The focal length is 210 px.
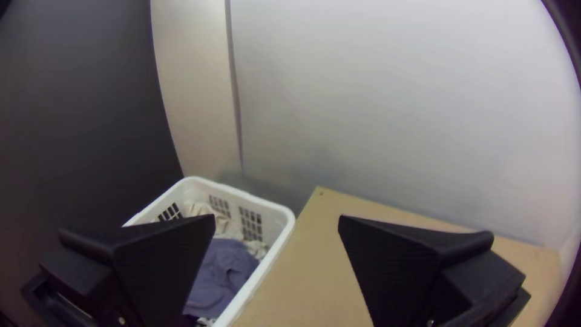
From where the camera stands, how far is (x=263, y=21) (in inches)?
21.24

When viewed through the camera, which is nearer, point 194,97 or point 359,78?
point 359,78

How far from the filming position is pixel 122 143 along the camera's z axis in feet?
2.820

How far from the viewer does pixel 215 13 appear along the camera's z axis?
1.960 feet

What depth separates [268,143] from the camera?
30.59 inches

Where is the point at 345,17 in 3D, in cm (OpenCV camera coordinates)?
(18.4, -39.3, 42.3)

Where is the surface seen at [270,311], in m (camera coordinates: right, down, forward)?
(-0.010, 0.253, 0.304)

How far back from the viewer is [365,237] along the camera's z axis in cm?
7.9

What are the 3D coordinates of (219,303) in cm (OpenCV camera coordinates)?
(-12.5, 30.2, 38.0)

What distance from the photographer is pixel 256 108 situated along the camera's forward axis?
2.376 ft

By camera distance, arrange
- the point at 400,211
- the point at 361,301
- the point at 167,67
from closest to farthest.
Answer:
the point at 361,301, the point at 400,211, the point at 167,67

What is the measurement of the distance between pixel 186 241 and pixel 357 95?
0.569 metres

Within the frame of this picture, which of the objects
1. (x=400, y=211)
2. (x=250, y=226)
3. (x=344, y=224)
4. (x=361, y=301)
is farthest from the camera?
(x=250, y=226)

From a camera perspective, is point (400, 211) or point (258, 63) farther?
point (258, 63)

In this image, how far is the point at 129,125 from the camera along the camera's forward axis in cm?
87.1

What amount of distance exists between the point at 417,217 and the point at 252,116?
0.645m

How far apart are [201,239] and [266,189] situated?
0.824 meters

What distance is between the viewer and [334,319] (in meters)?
0.281

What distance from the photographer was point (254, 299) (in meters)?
0.325

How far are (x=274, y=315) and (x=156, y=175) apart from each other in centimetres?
110.1

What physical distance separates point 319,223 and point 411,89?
41.9 cm

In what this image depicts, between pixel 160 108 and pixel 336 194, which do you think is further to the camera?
pixel 160 108

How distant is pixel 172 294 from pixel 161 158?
123.8 centimetres
